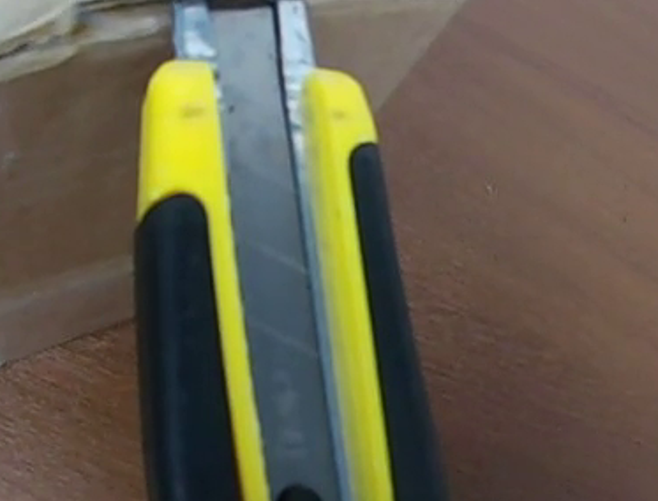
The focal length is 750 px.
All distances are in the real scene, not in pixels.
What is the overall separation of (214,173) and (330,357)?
23mm

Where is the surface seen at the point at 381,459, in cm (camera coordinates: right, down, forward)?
(0.5, 2.1, 7.4)

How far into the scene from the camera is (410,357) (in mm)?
79

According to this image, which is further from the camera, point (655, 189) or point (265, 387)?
point (655, 189)

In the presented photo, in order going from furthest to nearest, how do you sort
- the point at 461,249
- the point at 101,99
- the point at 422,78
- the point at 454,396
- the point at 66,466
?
the point at 422,78
the point at 461,249
the point at 454,396
the point at 66,466
the point at 101,99

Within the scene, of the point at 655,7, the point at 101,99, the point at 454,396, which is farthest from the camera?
the point at 655,7

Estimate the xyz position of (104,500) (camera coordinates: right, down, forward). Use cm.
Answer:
(-7.1, 7.6, 21.6)

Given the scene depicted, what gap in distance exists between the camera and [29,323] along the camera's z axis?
0.190m

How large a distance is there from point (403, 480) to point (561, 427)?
0.222 metres

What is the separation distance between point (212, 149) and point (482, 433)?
8.37 inches

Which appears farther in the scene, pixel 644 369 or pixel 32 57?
pixel 644 369

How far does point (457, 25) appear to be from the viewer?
0.327 metres

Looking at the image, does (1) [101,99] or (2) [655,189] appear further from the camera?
(2) [655,189]

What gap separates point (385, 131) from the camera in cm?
29.4

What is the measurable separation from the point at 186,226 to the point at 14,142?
0.130 feet

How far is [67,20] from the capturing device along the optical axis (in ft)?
0.269

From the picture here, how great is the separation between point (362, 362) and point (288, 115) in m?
0.031

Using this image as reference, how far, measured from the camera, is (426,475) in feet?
0.246

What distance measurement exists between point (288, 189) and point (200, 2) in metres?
0.028

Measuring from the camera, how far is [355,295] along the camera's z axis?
7.9cm

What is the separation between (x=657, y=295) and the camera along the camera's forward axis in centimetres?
31.4

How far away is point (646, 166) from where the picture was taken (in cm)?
33.9

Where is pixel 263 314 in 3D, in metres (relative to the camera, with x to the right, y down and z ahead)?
(-0.007, 0.007, 0.077)
